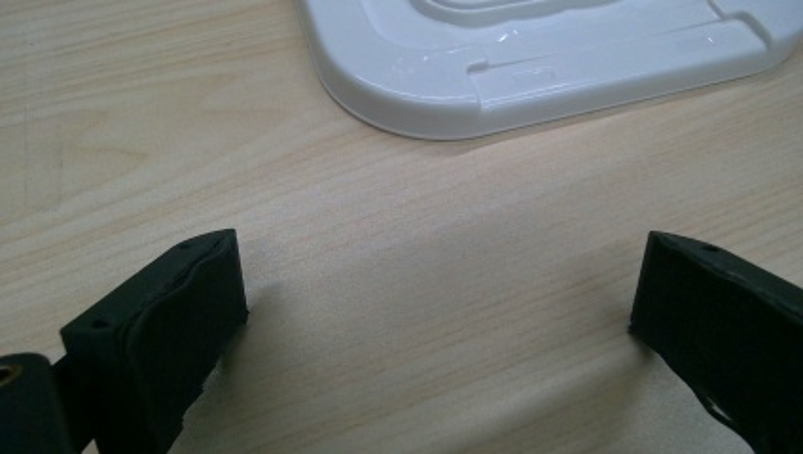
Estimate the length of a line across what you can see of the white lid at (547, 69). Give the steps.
True size: about 14.3 cm
Edges: (317, 69), (767, 69)
Size in pixels = 767 - 317 = 450 px
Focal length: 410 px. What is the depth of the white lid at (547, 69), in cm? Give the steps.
Depth = focal length * true size / size in pixels = 410 * 14.3 / 450 = 13.0 cm
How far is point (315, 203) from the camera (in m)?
0.112
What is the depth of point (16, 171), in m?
0.118
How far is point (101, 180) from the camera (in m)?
0.117
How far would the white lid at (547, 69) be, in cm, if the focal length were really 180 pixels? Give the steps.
Depth = focal length * true size / size in pixels = 180 * 14.3 / 450 = 5.7 cm
